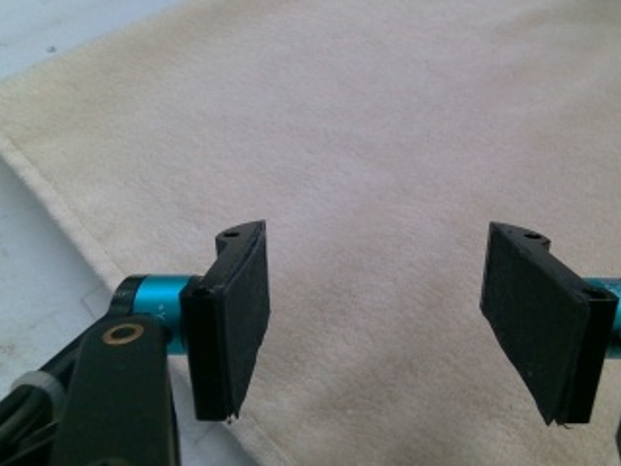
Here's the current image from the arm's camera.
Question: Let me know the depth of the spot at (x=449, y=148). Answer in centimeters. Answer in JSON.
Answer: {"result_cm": 19.7}

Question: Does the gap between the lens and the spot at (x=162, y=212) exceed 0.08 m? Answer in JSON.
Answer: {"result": true}

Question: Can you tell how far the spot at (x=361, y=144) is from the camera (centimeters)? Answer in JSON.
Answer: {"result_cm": 20.1}

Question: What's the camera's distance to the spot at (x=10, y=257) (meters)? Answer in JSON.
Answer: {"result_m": 0.175}

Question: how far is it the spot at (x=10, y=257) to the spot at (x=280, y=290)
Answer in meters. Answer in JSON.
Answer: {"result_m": 0.111}

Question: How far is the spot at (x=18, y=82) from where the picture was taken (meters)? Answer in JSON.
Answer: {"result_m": 0.215}

